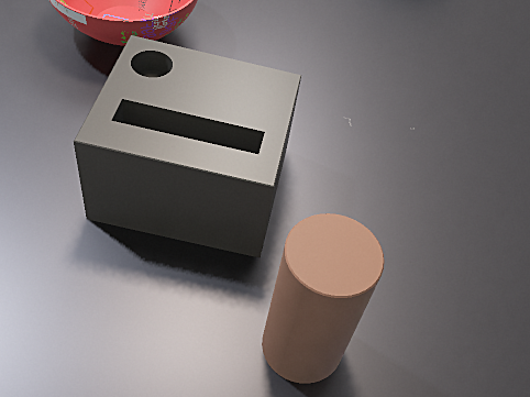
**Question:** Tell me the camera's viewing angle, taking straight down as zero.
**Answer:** 39 degrees.

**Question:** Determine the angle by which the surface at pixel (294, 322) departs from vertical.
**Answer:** 0 degrees.

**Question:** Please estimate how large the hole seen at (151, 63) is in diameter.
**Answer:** 0.022 metres.

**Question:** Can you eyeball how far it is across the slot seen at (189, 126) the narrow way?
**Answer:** 0.016 metres.

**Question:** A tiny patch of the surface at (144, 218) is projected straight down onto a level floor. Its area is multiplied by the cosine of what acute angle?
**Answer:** 90 degrees.

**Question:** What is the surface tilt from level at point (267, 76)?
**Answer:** 0 degrees.

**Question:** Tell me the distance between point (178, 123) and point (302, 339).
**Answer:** 0.133 metres.

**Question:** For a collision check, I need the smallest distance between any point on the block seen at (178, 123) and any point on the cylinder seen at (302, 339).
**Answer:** 0.036 metres.

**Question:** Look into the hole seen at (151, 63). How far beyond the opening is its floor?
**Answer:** 0.014 metres.

